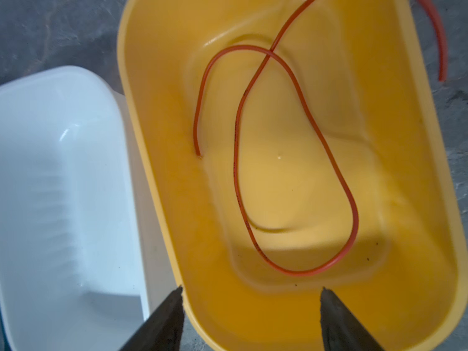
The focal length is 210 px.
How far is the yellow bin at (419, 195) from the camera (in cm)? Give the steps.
Actual size ≈ 16.2 cm
Edges: (156, 206), (442, 140)
Size in the image = √((442 − 156)² + (206 − 140)²) = 294 px
Depth = focal length × actual size / size in the image = 210 × 16.2 / 294 = 11.6 cm
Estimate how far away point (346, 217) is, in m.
0.172
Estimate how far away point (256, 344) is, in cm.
14.2
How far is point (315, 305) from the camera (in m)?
0.081
